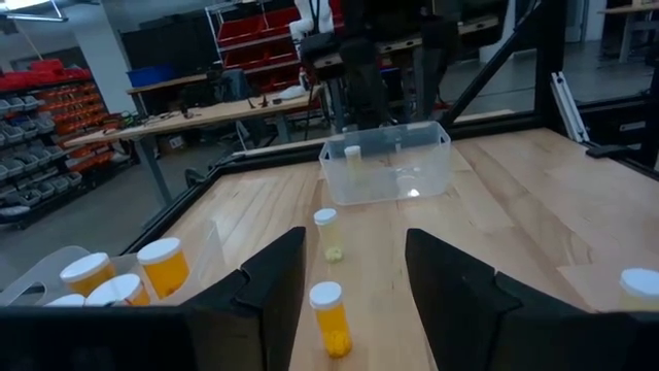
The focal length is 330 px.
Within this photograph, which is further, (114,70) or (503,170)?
(114,70)

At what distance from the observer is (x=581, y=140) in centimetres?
59.5

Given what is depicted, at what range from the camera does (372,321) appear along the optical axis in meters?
0.311

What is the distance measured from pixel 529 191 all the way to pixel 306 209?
0.332 m

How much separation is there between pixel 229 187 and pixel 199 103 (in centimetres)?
285.8

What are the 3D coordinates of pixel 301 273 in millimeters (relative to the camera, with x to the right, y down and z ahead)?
(-9, 24, 95)

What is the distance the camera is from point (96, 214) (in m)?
3.177

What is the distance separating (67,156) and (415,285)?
15.894ft

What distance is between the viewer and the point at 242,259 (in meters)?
0.443

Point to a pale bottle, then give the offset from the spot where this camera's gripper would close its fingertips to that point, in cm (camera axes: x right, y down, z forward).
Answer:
(353,163), offset (2.1, -5.6, 38.0)

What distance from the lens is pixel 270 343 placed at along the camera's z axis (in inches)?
2.59

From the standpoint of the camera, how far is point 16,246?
283.9 centimetres

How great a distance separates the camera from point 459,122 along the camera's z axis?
74.5 centimetres

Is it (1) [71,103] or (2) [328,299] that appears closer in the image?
(2) [328,299]

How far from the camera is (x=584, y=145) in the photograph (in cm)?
58.0

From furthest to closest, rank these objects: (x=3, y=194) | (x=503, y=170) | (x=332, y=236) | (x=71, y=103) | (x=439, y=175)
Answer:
(x=71, y=103) > (x=3, y=194) > (x=503, y=170) > (x=439, y=175) > (x=332, y=236)

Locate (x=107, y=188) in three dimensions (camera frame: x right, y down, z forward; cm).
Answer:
(-265.5, -0.5, 390.7)

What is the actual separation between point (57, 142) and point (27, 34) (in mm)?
1655
